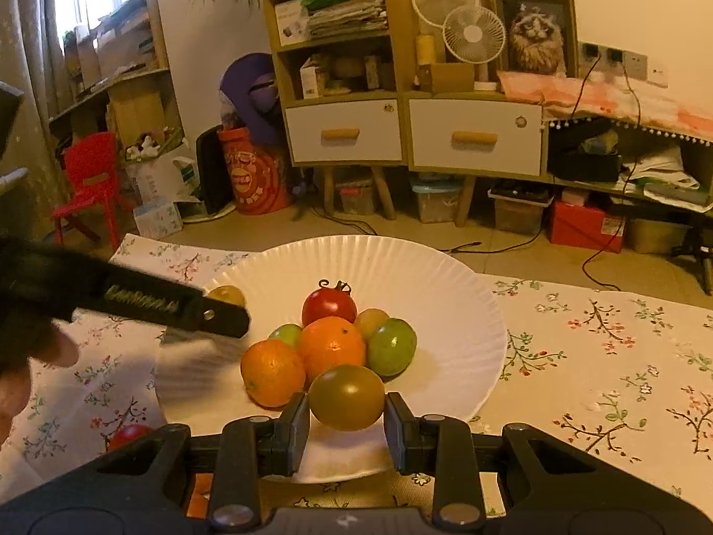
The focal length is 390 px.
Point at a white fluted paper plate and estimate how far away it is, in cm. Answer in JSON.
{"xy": [452, 293], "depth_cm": 24.4}
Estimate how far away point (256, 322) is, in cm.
26.6
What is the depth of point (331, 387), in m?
0.142
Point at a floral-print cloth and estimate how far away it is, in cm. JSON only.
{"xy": [633, 375], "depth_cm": 19.3}
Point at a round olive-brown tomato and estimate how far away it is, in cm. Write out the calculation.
Location: (347, 397)
Edge pixels: (346, 364), (346, 430)
Size in pixels = 430 - 364 = 66 px
True size ~ 2.5 cm
Depth = focal length * true size / size in pixels = 390 * 2.5 / 66 = 14.8 cm
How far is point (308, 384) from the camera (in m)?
0.208
